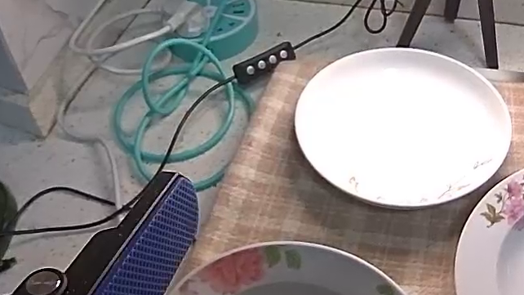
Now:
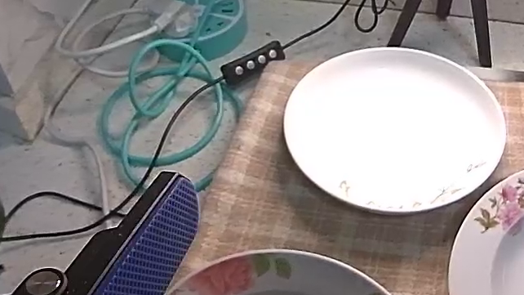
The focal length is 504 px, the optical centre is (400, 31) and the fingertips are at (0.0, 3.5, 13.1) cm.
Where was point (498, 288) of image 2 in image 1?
[503, 281]
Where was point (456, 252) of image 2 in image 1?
[461, 246]
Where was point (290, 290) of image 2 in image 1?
[300, 281]
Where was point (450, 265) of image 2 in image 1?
[456, 259]
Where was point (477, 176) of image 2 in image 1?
[483, 172]
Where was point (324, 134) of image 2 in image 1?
[334, 131]
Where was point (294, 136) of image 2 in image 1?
[304, 133]
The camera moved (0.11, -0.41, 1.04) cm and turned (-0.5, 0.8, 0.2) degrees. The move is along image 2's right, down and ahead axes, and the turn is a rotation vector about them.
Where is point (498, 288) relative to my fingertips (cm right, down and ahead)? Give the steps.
Match in image 1: (503, 281)
Lens distortion: too large to triangulate
Depth ≈ 28.8 cm
Right of the camera ≈ 6.2 cm
Down from the camera ≈ 16.4 cm
Offset = (right, down, depth) − fingertips = (6.2, 16.4, 28.8) − (0.0, 3.5, 13.1) = (6.2, 12.9, 15.7) cm
Would closing now pinch that exact spot? no
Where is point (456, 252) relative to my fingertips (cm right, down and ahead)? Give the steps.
Match in image 1: (461, 246)
Lens distortion: too large to triangulate
Depth ≈ 29.6 cm
Right of the camera ≈ 3.5 cm
Down from the camera ≈ 14.0 cm
Offset = (right, down, depth) − fingertips = (3.5, 14.0, 29.6) − (0.0, 3.5, 13.1) = (3.5, 10.5, 16.5) cm
Would closing now pinch that exact spot? no
